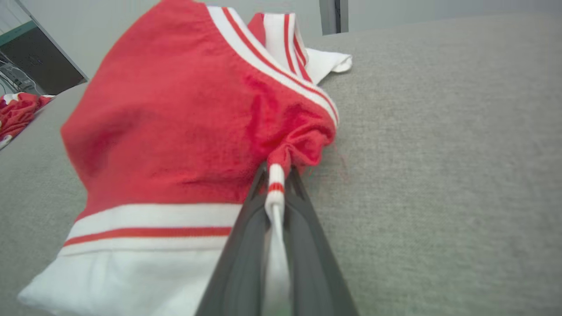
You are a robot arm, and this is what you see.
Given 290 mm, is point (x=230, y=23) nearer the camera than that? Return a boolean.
True
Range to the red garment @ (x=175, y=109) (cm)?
The red garment @ (x=175, y=109) sits about 9.8 cm away.
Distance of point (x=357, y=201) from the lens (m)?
0.107 m, roughly.
